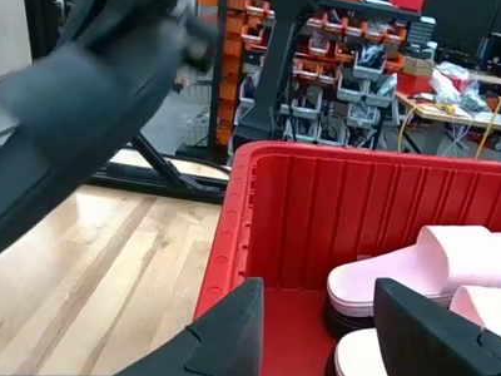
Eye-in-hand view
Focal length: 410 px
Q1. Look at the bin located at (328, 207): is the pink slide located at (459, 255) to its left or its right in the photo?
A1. Right

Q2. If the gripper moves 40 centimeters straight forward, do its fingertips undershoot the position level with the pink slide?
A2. No

